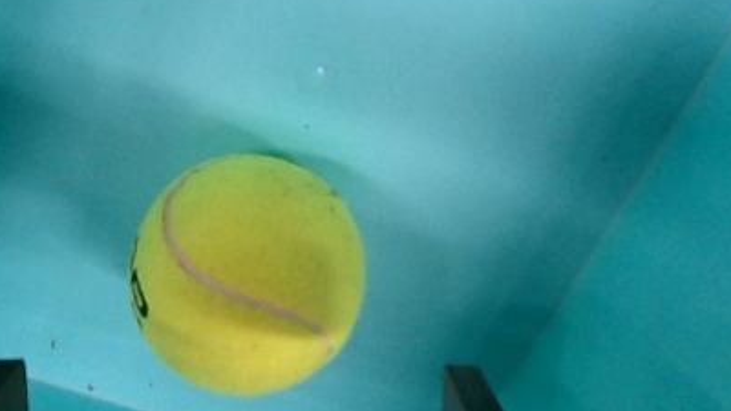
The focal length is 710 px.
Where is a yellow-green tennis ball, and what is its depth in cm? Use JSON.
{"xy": [249, 252], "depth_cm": 17.0}
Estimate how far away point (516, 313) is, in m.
0.240
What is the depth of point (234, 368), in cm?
17.3
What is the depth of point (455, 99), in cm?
21.1
